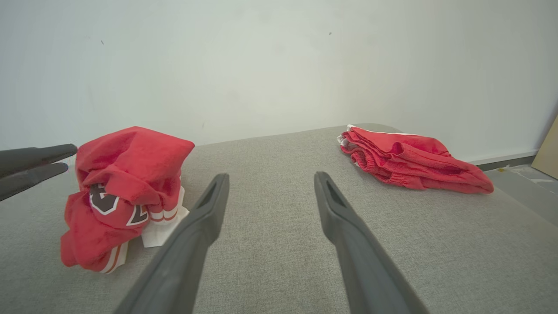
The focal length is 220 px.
1. Would you say pixel (181, 53) or pixel (74, 240) is farther from the camera? Answer in a sentence.
Pixel (181, 53), it's more distant.
